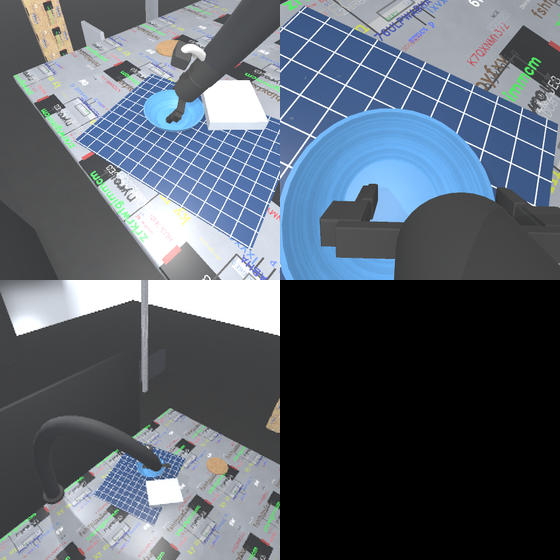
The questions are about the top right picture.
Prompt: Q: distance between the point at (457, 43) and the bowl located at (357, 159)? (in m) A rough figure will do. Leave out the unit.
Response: 0.18

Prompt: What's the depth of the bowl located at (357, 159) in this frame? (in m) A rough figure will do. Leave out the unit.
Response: 0.14

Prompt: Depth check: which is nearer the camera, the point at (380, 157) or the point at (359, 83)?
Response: point at (380, 157)

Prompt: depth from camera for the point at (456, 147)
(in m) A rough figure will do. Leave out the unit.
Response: 0.14

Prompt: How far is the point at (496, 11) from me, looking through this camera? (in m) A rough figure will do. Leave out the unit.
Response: 0.26

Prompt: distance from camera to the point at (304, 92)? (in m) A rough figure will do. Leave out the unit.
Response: 0.16

